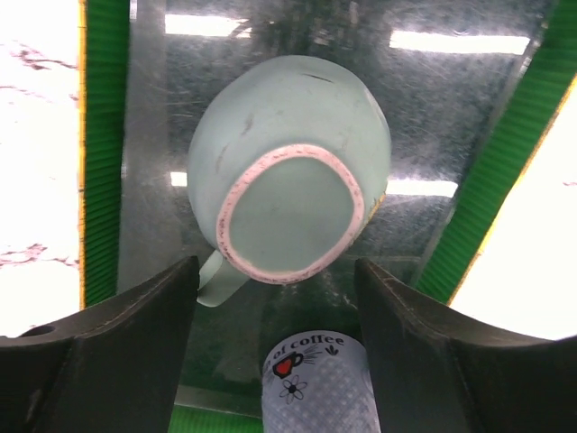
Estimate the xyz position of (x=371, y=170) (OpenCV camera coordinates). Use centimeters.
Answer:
(2.5, -1.5, 10.8)

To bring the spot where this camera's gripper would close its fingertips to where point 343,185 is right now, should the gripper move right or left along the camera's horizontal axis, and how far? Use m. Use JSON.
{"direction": "right", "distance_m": 0.022}

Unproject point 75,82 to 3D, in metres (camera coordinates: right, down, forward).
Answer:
(-0.094, -0.060, 0.152)

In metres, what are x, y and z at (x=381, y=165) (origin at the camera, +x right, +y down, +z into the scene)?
(0.029, -0.018, 0.112)

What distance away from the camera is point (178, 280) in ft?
0.399

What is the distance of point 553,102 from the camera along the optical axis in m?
0.138

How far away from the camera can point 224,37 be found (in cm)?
14.2

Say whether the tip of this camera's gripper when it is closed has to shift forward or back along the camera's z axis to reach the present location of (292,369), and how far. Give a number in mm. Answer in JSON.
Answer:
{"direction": "forward", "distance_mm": 42}

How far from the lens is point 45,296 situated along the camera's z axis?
8.01 inches

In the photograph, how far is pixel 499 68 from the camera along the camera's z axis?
0.486 feet

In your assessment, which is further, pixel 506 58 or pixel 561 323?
pixel 561 323

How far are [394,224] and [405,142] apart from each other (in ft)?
0.139

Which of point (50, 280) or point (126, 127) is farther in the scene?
point (50, 280)

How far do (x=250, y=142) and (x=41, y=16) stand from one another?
116 millimetres

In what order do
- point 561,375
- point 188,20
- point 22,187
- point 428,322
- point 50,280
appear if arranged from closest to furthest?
point 561,375, point 428,322, point 188,20, point 22,187, point 50,280

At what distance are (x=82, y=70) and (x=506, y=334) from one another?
6.07 inches

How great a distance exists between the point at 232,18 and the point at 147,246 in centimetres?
11.7

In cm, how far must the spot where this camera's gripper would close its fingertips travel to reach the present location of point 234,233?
4.8

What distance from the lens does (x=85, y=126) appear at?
0.453ft

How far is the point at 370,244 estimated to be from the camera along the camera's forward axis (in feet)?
0.611

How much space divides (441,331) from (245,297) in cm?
14.3

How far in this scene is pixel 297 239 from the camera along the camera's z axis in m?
0.110

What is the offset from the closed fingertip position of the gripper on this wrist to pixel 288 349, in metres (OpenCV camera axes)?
(0.005, 0.056, 0.055)

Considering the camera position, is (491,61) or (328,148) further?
(491,61)

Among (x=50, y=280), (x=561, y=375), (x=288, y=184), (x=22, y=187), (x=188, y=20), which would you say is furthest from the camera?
(x=50, y=280)

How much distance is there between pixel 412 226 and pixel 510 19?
3.82 inches

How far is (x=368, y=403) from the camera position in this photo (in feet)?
0.572
